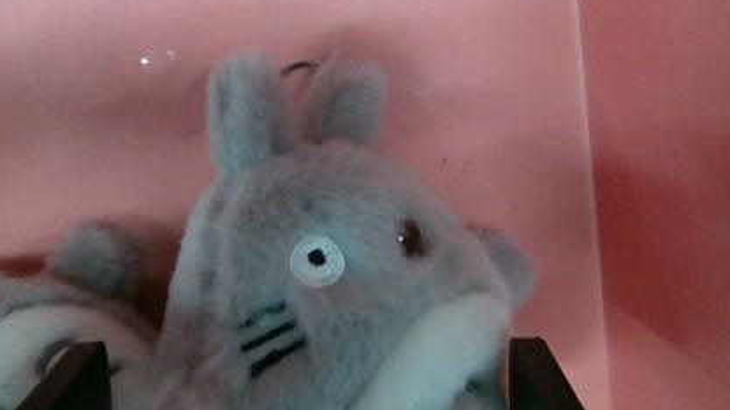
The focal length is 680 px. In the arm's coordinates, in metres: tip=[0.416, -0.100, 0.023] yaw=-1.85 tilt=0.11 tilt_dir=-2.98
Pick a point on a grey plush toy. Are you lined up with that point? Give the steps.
Grey plush toy: at (324, 366)
Going straight down, the gripper lands at: (309, 352)
Gap right in the picture ~ 0.003 m
Gap up in the picture ~ 0.019 m (as if seen from straight overhead; perspective puts the point's pixel below the landing spot)
Picture right, in the arm's axes = (cos(yaw), sin(yaw)) = (cos(-1.85), sin(-1.85)) = (-0.276, -0.961)
Picture up, in the arm's axes = (-sin(yaw), cos(yaw)) = (0.961, -0.276)
Move = gap right * picture right + gap up * picture up = 0.003 * (-0.276, -0.961) + 0.019 * (0.961, -0.276) = (0.017, -0.008) m
Target = tip + move = (0.416, -0.100) + (0.017, -0.008) = (0.433, -0.108) m
Distance to move = sqrt(0.017**2 + (-0.008)**2) = 0.019 m
Lined up (within 0.02 m)? 0.019 < 0.02, so yes
